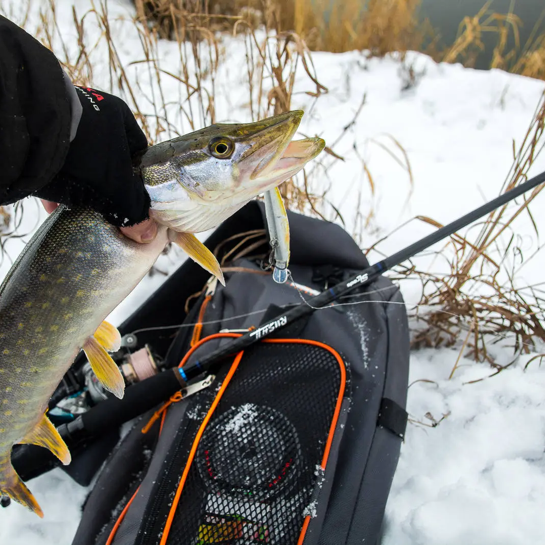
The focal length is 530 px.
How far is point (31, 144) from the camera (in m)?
0.327
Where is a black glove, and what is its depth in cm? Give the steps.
Pixel: (104, 163)
Edge pixels: (102, 92), (108, 220)
Apparent size = √((108 - 102)² + (220 - 92)²) = 128 px
Real size ≈ 8.7 cm
Distance from the camera = focal length · real size / apparent size = 530 · 8.7 / 128 = 36.0 cm
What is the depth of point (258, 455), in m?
0.405
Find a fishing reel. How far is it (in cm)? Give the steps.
Pixel: (90, 385)
Edge pixels: (48, 411), (151, 350)
Apparent size = √((151 - 48)² + (411 - 350)²) = 120 px
Real size ≈ 12.7 cm
Distance from the camera = focal length · real size / apparent size = 530 · 12.7 / 120 = 56.1 cm
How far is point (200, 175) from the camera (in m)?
0.370
